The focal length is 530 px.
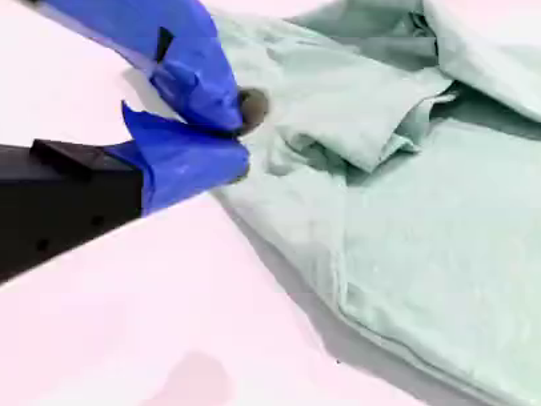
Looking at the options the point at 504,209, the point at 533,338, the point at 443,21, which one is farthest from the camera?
the point at 443,21

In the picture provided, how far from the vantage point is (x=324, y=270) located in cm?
11.9

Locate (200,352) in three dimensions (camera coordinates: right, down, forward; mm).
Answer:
(-14, 31, 110)

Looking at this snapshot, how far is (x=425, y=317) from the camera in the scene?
0.351 ft

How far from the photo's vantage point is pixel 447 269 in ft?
0.384

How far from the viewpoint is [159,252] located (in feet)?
0.450

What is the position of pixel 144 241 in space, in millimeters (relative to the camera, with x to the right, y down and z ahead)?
(-34, 10, 142)

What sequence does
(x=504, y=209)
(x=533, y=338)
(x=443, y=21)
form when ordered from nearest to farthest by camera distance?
(x=533, y=338), (x=504, y=209), (x=443, y=21)

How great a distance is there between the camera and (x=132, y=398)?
0.340ft

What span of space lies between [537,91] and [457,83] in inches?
0.97

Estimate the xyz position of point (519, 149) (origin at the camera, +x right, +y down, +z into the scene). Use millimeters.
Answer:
(70, -15, 145)

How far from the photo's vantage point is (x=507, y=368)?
0.096m

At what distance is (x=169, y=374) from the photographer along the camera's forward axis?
4.20 inches

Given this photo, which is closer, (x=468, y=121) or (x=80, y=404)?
(x=80, y=404)

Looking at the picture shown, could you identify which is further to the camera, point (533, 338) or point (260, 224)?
point (260, 224)

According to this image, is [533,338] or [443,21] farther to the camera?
[443,21]

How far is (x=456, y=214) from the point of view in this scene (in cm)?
12.9

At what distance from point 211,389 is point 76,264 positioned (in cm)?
5.6

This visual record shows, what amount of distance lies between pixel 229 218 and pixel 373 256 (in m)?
0.042

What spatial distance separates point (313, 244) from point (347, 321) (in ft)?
0.075

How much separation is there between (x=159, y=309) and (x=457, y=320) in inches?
2.55

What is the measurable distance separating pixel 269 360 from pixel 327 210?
0.144 feet

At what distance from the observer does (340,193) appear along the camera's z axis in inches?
5.53
